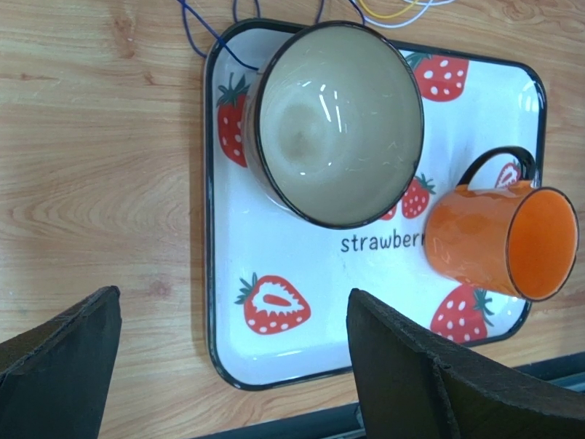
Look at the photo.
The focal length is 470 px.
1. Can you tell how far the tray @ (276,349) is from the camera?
around 14.6 inches
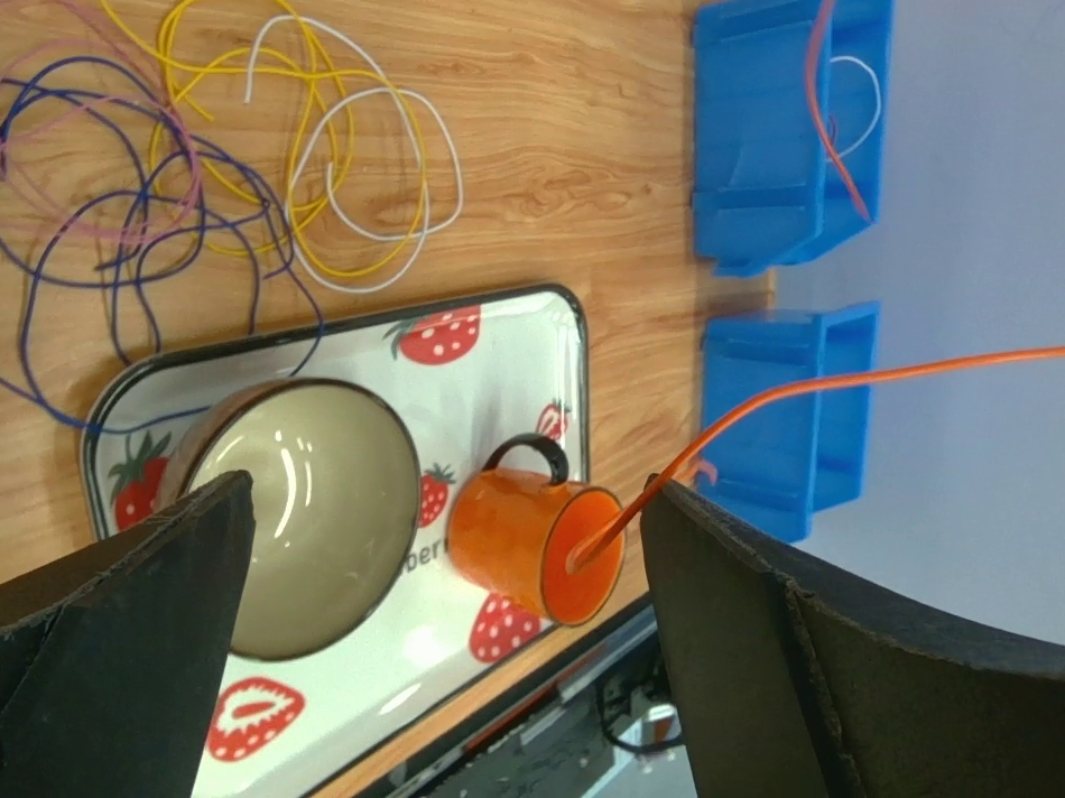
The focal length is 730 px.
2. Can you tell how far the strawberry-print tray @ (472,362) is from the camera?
around 18.9 inches
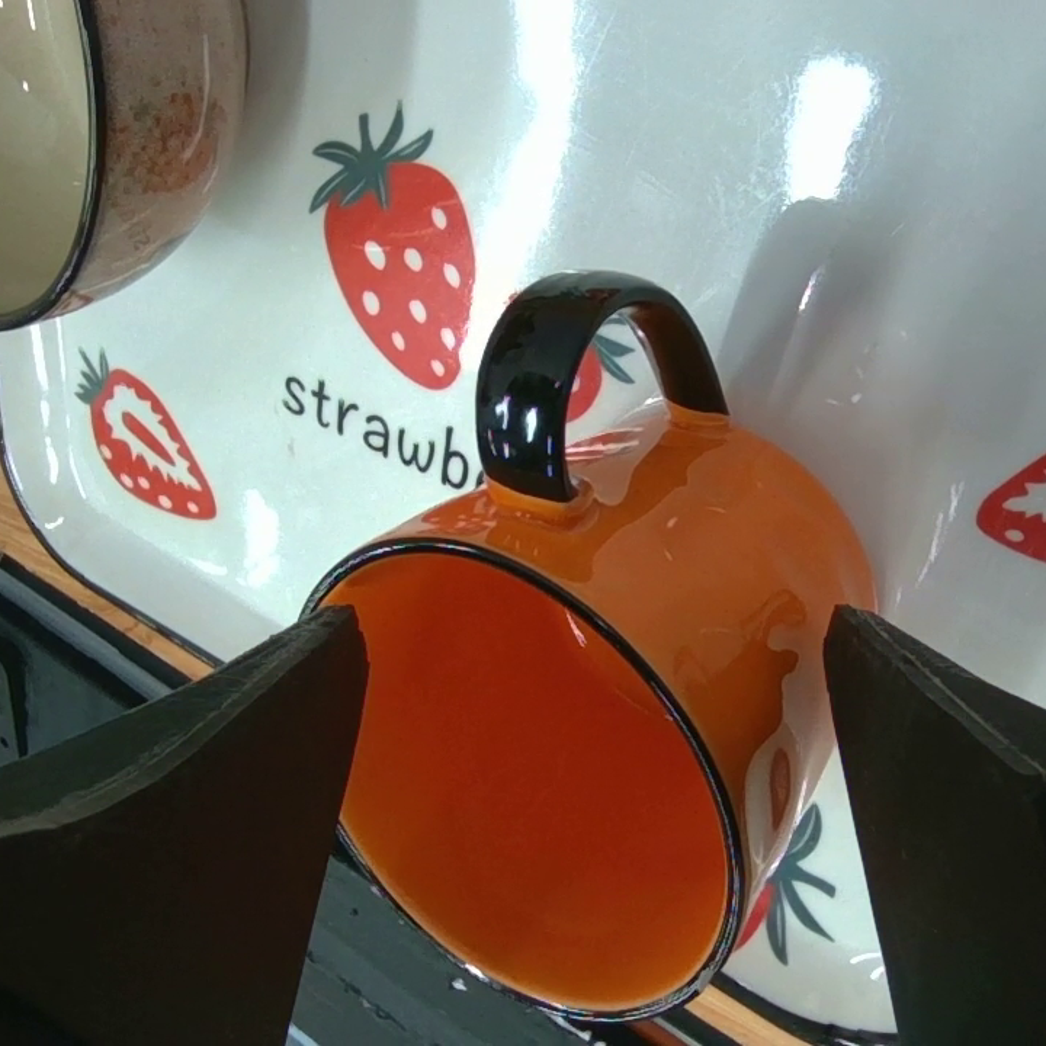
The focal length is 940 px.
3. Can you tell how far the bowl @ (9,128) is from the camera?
around 9.6 inches
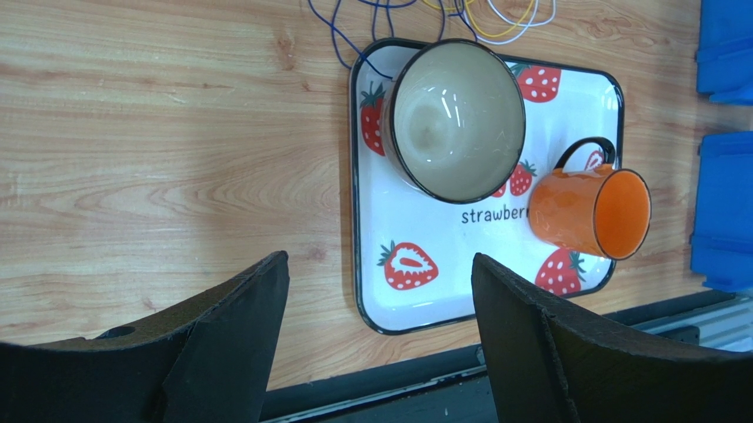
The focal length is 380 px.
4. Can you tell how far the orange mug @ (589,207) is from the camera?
around 14.0 inches
